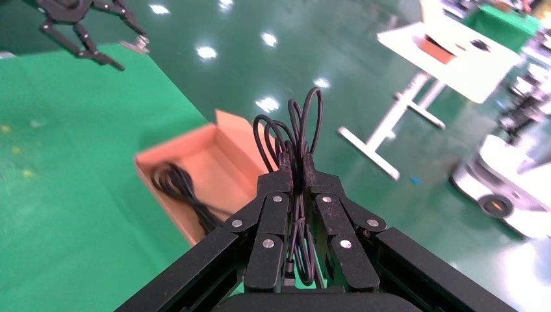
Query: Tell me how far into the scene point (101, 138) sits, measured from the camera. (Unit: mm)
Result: Roughly 567mm from the viewpoint.
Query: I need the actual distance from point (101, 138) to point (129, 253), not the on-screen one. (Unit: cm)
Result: 25.7cm or so.
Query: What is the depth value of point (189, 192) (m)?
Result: Estimated at 0.532m.
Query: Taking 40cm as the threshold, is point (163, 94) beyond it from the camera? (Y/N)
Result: Y.
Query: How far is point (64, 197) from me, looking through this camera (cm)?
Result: It's 46.9cm away.
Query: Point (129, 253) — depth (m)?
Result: Around 0.442m.
